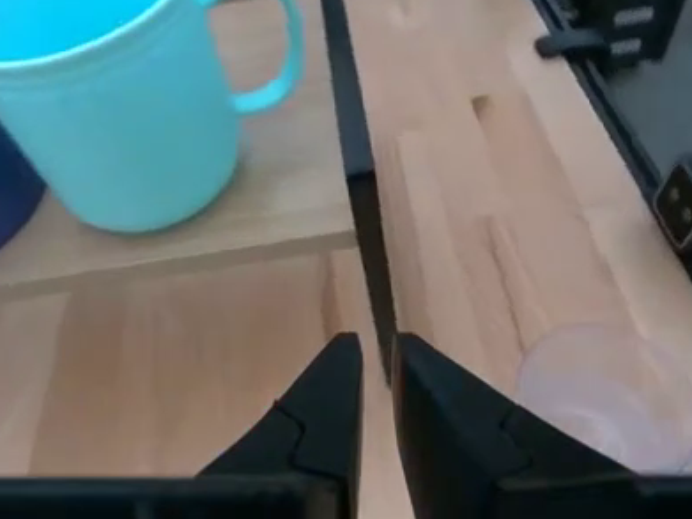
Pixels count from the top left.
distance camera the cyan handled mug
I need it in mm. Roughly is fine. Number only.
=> 194
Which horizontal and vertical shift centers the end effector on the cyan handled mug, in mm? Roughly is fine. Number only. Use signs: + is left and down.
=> +70, -33
